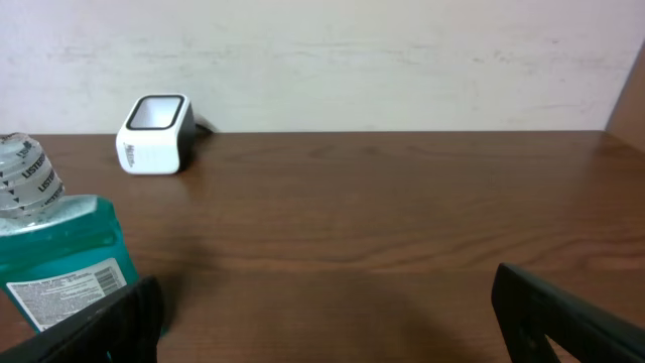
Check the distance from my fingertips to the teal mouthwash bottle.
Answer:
About 0.174 meters
